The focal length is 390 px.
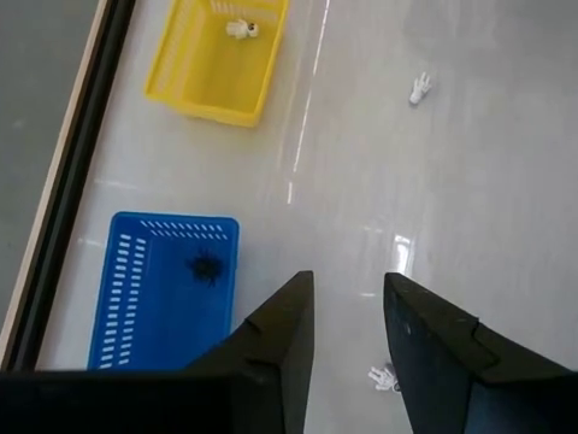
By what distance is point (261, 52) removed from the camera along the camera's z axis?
43.5 centimetres

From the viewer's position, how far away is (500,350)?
6.2 centimetres

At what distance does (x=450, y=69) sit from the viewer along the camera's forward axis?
0.42 metres

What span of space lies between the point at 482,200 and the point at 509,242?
0.05 m

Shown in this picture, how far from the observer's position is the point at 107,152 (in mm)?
430

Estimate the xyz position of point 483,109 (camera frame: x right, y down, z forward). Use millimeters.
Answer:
(211, -117, 408)

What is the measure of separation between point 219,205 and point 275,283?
0.10 metres

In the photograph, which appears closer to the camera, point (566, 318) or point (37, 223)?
point (566, 318)

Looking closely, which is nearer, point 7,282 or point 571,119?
point 571,119

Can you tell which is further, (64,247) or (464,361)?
(64,247)

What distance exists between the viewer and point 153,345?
38.0cm

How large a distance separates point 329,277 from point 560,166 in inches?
10.62

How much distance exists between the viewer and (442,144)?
404 millimetres

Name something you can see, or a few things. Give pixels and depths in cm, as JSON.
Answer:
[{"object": "blue basket", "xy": [155, 295], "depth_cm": 39.0}]

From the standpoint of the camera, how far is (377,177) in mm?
402

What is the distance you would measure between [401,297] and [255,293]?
1.024 ft

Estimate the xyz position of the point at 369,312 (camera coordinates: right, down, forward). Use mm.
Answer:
(79, 94, 376)

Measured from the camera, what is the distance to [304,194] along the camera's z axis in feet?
1.33
